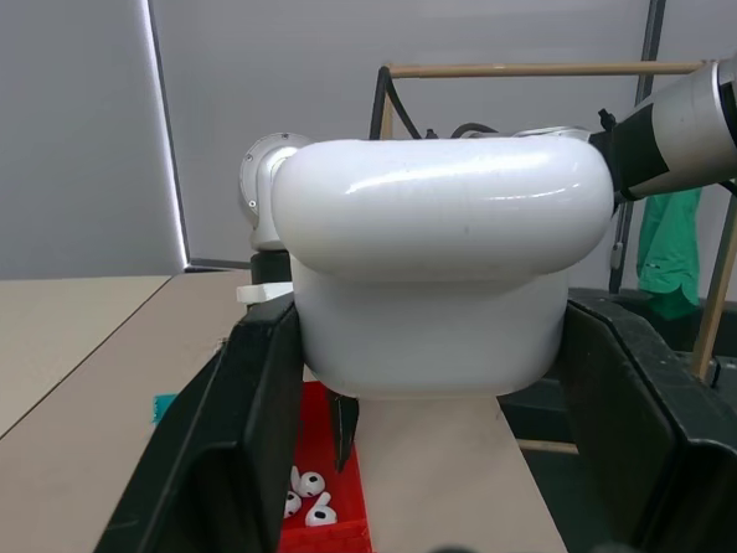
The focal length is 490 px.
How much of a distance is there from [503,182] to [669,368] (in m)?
0.035

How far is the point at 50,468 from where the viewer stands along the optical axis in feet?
1.059

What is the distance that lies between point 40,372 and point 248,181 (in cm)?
28.0

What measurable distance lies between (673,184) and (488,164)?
0.940 ft

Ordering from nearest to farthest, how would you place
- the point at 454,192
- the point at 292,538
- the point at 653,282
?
the point at 454,192
the point at 292,538
the point at 653,282

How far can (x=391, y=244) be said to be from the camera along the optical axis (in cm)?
7.2

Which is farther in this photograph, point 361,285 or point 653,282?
point 653,282

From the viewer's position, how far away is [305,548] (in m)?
0.230

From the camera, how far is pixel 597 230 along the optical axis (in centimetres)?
7.3

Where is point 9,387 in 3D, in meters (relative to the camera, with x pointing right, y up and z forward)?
(-0.305, -0.095, 0.416)

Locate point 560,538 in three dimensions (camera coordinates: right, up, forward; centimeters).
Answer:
(10.1, -13.9, 25.1)

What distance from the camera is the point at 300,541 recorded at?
229mm

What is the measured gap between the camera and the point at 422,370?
90mm

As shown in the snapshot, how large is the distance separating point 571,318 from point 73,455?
361 mm

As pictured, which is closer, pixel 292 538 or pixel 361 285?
pixel 361 285

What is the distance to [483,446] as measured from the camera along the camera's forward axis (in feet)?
1.060

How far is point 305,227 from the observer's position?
0.075m

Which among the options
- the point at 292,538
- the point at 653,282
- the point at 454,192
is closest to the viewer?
the point at 454,192

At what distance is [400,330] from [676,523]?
49 millimetres

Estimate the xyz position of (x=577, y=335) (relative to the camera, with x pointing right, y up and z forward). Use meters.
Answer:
(0.037, -0.011, 0.086)

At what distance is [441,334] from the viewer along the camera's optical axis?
0.285ft

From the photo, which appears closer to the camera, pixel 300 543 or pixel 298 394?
pixel 298 394

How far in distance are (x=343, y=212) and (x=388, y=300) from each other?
20 mm
